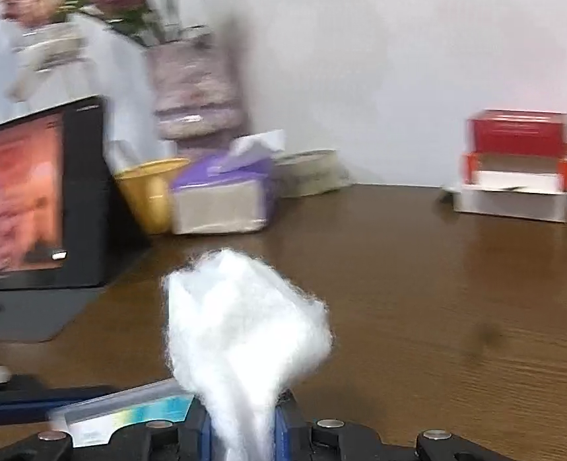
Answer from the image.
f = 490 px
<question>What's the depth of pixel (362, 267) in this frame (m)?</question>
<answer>Roughly 0.407 m.</answer>
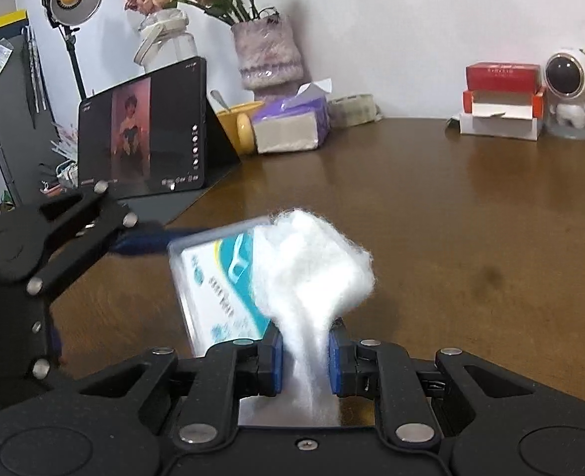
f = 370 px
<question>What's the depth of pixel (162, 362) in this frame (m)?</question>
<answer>Roughly 0.081 m.</answer>
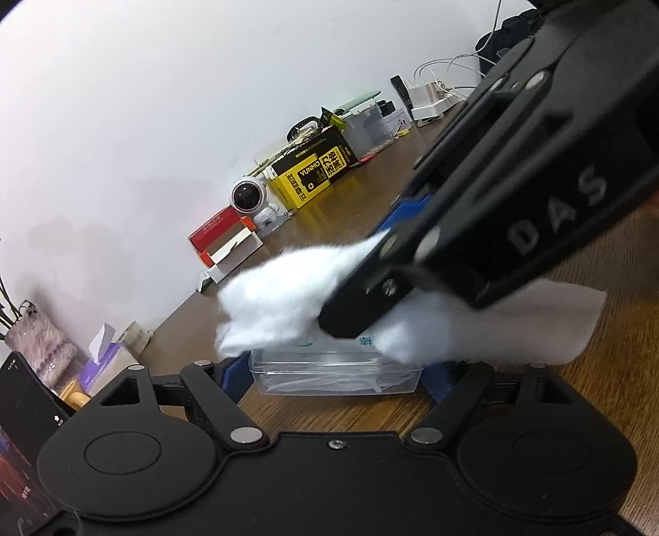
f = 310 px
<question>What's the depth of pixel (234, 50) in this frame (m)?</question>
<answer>Roughly 0.596 m.</answer>
